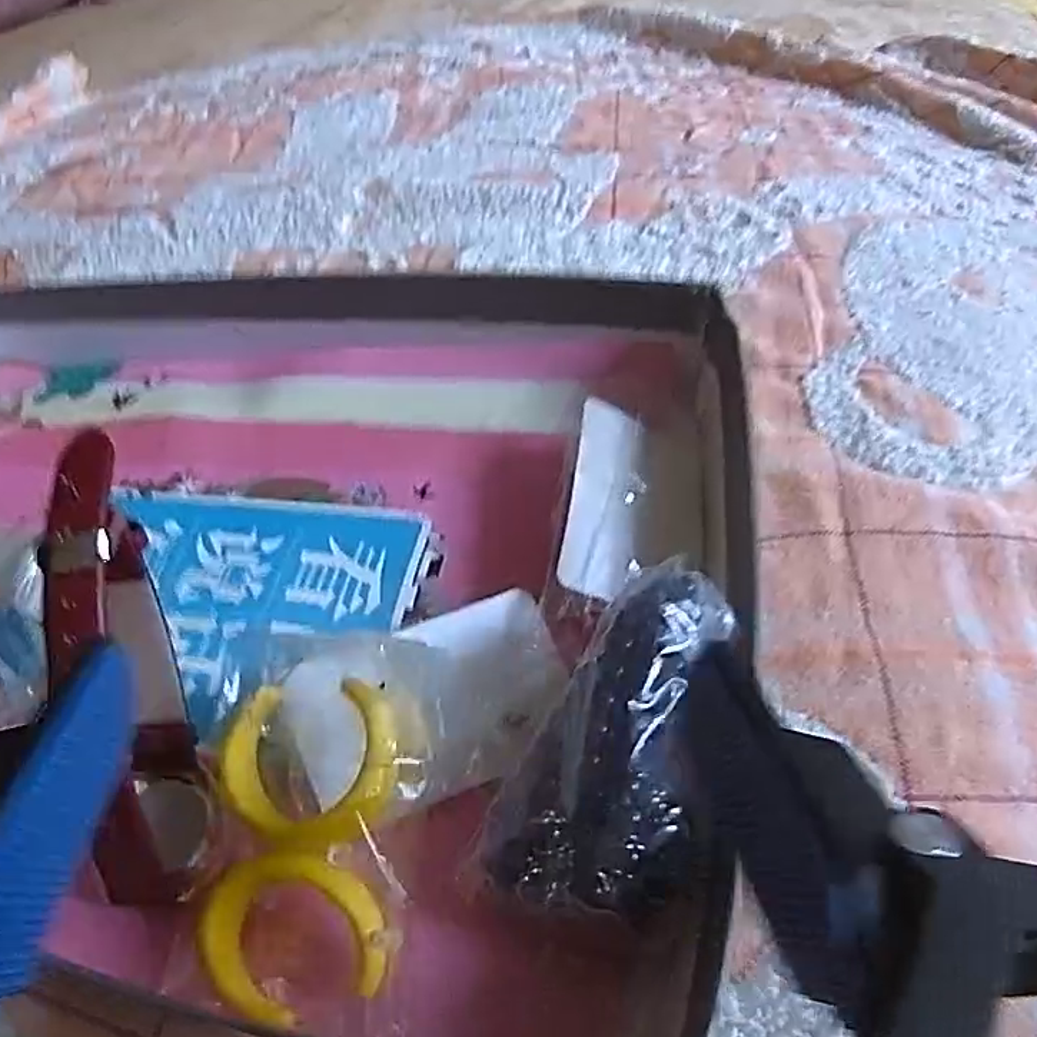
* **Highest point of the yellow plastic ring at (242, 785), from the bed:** 35 millimetres.
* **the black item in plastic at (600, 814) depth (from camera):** 142 millimetres.
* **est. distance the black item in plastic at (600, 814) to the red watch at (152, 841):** 87 millimetres.
